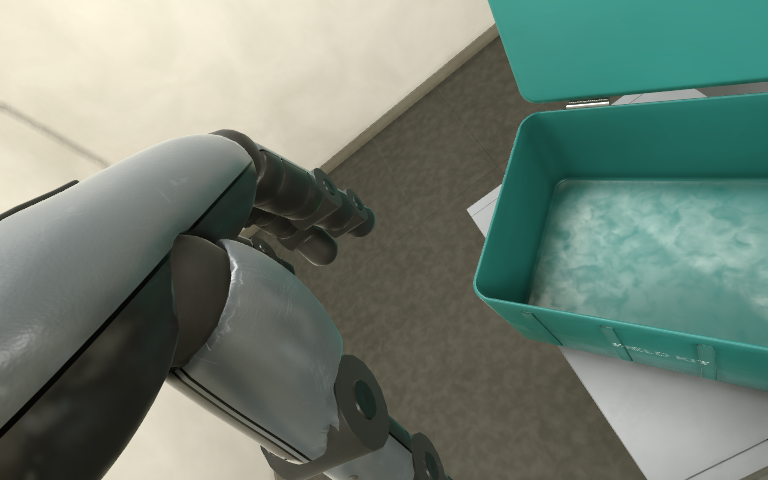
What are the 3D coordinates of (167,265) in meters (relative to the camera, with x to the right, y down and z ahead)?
(-0.035, 0.004, 0.077)

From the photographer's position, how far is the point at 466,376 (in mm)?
2030

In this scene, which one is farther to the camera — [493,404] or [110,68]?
[110,68]

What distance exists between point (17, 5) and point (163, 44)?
56.9cm

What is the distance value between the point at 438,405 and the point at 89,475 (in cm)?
211.4

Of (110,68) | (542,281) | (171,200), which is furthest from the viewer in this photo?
(110,68)

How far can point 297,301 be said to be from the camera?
3.64 inches

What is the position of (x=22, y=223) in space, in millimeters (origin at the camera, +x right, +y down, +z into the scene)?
(-54, -2, 70)

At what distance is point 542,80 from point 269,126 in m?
2.33

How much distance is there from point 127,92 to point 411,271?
1.72m

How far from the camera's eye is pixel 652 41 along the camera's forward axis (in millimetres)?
584

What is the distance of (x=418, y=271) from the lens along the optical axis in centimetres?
241.3

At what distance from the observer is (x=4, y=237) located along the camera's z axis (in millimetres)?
66

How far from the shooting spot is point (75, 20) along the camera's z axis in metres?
2.11

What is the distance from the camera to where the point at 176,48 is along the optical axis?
233.0 cm

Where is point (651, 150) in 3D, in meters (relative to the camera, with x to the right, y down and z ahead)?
(0.417, -0.139, 0.733)

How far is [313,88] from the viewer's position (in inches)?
107.05

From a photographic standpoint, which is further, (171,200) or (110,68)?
(110,68)

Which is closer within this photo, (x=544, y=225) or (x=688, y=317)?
(x=688, y=317)

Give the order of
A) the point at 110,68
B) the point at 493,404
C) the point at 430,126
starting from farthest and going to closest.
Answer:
the point at 430,126 → the point at 110,68 → the point at 493,404

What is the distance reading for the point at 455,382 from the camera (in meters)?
2.04

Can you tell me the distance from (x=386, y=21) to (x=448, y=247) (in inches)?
50.87

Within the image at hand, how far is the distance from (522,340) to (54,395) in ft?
6.72
